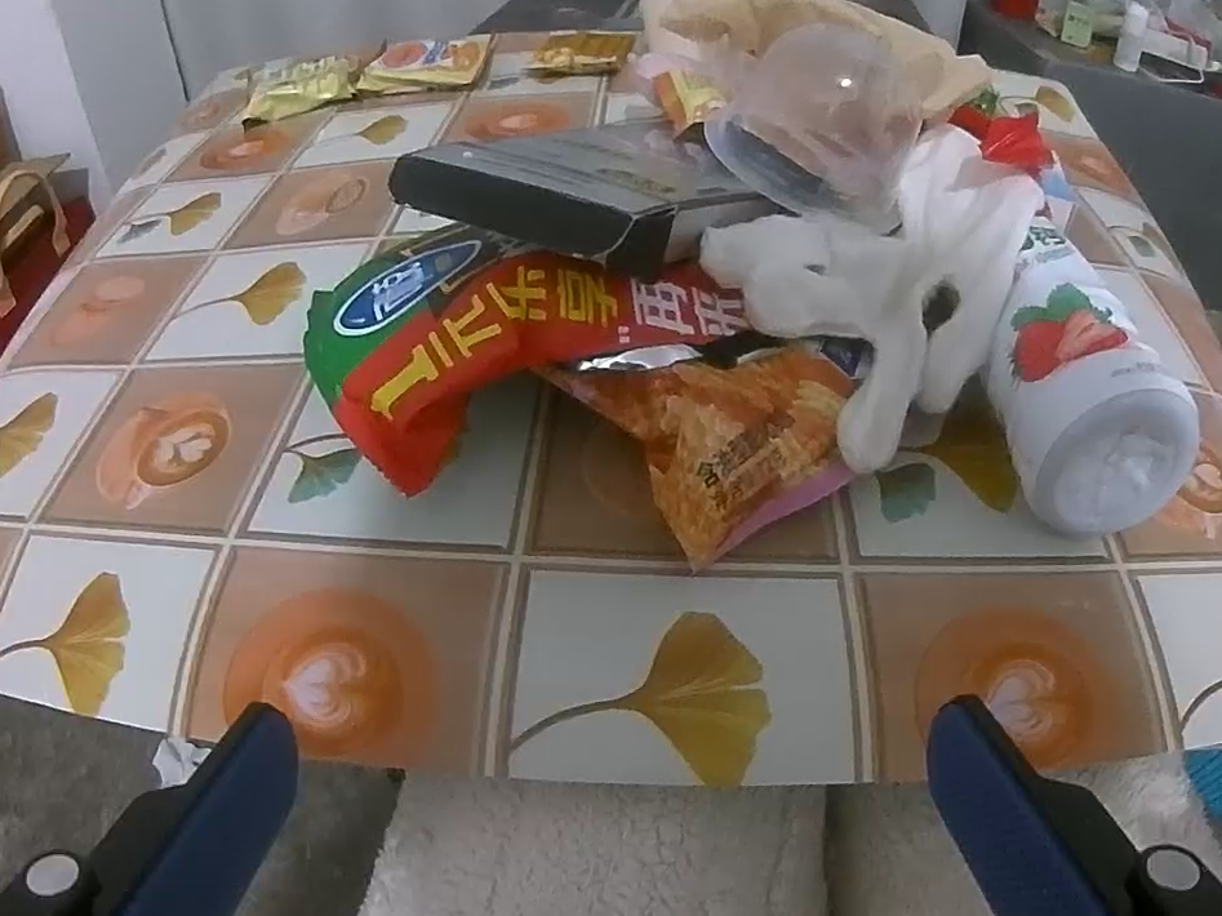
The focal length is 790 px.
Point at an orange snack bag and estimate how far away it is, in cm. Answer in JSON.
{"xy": [741, 459], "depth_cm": 22.6}
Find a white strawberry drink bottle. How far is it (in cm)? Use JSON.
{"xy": [1083, 376], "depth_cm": 20.3}
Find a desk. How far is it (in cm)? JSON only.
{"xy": [380, 627], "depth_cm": 22.6}
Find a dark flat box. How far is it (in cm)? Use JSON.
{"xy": [573, 195], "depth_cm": 19.1}
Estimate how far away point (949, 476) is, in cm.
26.0
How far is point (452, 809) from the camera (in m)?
0.215
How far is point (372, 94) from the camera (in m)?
0.518
